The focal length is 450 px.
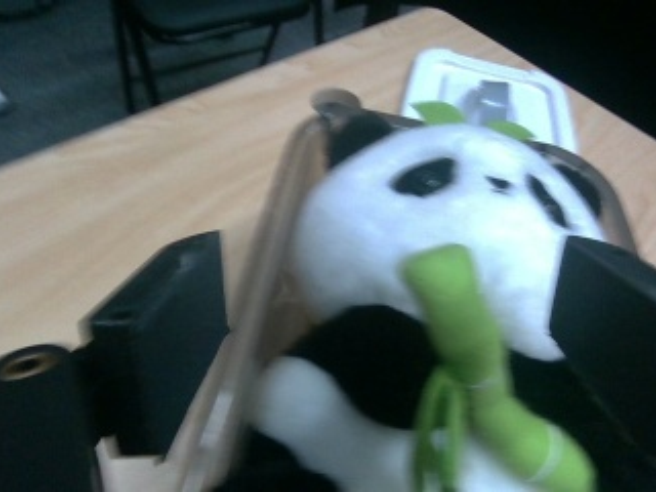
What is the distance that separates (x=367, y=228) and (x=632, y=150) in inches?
16.51

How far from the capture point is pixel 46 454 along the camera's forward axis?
0.05m

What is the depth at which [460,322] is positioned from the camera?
113mm

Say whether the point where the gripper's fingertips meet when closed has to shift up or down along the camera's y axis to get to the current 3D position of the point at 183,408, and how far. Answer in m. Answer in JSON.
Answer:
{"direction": "down", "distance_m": 0.021}

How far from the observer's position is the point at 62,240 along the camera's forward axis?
0.32 metres

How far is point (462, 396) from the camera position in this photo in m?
0.12

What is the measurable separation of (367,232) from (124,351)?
10.9cm

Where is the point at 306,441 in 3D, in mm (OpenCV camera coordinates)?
(-7, 65, 147)

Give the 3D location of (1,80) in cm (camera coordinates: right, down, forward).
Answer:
(-96.6, -48.9, 135.4)

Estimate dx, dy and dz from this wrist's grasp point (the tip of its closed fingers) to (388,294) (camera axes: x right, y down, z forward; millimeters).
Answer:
(6, 9, 43)

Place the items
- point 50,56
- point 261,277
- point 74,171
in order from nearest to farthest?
1. point 261,277
2. point 74,171
3. point 50,56

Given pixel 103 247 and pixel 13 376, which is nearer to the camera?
pixel 13 376

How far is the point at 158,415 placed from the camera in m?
0.07

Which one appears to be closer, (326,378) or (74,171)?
(326,378)

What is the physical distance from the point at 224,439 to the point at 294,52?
1609mm

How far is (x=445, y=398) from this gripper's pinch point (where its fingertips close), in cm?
4.0

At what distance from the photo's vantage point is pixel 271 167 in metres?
0.38

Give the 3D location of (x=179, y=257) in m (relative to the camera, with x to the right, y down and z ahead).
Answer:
(-0.028, 0.002, 0.085)

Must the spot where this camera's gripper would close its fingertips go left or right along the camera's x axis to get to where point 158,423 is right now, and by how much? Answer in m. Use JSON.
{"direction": "left", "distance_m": 0.041}

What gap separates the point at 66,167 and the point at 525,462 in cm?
37.5

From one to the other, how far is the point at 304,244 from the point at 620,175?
38.5cm

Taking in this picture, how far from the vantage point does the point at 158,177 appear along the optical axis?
14.28 inches

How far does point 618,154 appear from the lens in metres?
0.44

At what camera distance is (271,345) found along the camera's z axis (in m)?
0.17

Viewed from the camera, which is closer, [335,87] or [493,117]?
[493,117]

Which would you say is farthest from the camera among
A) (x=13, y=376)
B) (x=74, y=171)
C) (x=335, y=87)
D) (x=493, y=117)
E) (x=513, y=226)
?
(x=335, y=87)

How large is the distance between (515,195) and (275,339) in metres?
0.10
